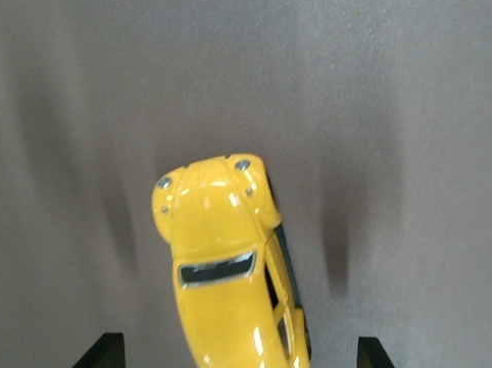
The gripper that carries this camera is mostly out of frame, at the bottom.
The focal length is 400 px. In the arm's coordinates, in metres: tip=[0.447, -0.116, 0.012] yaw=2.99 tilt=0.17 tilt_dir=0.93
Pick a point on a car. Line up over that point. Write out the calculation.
Car: pixel (229, 285)
Going straight down, the gripper lands at: (241, 358)
Error right in the image ≈ -0.002 m
Error up in the image ≈ 0.037 m
Image right, in the arm's axes = (cos(yaw), sin(yaw)) = (cos(2.99), sin(2.99)) = (-0.989, 0.151)
Image up, in the arm's axes = (-sin(yaw), cos(yaw)) = (-0.151, -0.989)
Move = error right × image right + error up × image up = -0.002 × (-0.989, 0.151) + 0.037 × (-0.151, -0.989) = (-0.004, -0.037) m
Target = tip + move = (0.447, -0.116) + (-0.004, -0.037) = (0.443, -0.153) m
Distance to move = √((-0.004)² + (-0.037)²) = 0.037 m
Lined up before moving (within 0.02 m)? 0.037 ≥ 0.02, so no
